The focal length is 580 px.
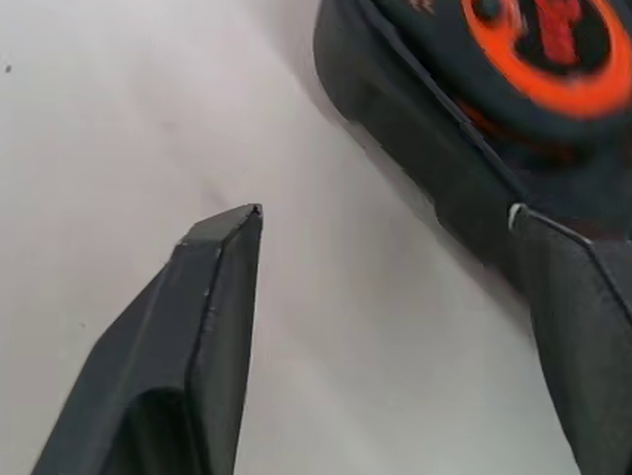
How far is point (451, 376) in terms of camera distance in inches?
4.77

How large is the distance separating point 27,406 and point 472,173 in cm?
9.3

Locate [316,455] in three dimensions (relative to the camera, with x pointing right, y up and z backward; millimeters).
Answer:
(0, -40, -111)

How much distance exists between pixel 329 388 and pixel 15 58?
0.097 m

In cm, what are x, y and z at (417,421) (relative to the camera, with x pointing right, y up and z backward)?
(2.0, -3.6, -11.7)

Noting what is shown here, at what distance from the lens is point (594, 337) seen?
0.231 feet

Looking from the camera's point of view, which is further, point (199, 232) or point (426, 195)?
point (426, 195)

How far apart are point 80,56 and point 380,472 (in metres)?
0.108

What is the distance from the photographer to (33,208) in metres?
0.118

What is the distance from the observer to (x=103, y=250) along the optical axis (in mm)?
118

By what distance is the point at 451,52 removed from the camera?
119 mm

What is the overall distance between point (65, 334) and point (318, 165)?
0.062m

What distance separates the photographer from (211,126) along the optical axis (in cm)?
13.1

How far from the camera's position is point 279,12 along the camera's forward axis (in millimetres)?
142

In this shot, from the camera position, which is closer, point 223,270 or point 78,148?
point 223,270

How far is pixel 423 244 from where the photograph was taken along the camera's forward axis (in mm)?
132

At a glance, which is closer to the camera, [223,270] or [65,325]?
[223,270]

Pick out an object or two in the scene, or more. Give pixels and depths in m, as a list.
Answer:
- tape measure (556, 24): 0.127 m
